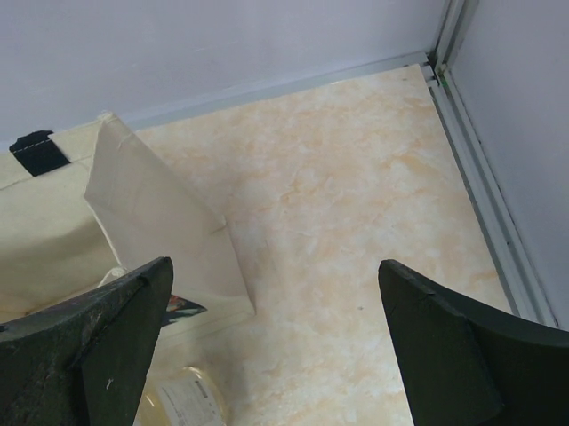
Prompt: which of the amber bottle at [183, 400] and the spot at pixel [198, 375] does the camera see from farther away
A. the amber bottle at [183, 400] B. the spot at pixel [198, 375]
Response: B. the spot at pixel [198, 375]

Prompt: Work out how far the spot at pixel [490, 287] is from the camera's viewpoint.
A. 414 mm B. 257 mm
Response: A. 414 mm

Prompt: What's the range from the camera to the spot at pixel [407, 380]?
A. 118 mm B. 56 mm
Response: A. 118 mm

